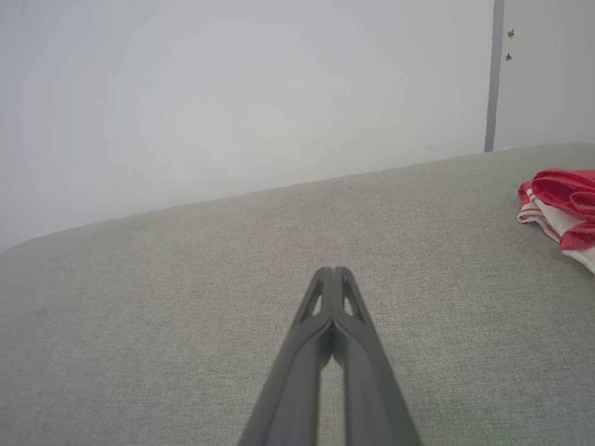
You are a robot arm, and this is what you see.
**How far from the camera would you say the spot at column 326, row 135 is?**
23.4in

**The spot at column 470, row 227 to the spot at column 121, row 396, how far?**
12.3in

**Compute the depth of the spot at column 470, row 227 in camera coordinates.**
10.5in

**is the spot at column 347, row 157 more distant from the lens than the spot at column 426, row 170**
Yes

**For this image, is the spot at column 421, row 77 less than 30in away from the camera?**
Yes

**What depth does the camera see the spot at column 484, row 236 at?**
10.0in

**Let me know the depth of the spot at column 121, row 396.**
9.2in

